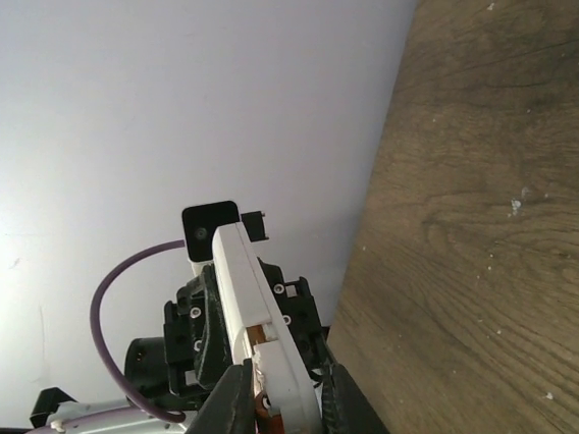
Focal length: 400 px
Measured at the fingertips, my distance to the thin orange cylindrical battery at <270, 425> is 0.5 in.
